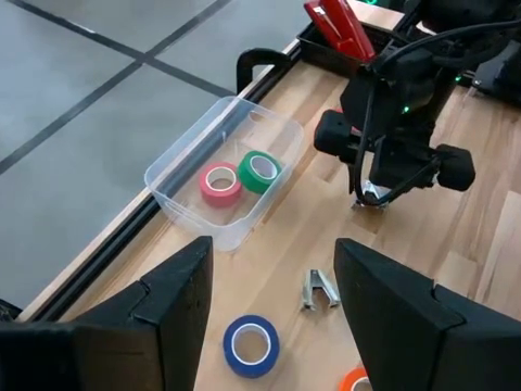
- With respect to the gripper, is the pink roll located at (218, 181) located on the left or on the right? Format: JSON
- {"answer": "left"}
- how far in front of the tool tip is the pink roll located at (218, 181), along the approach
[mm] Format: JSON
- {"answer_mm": 393}
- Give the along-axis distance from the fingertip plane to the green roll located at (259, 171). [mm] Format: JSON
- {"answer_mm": 388}
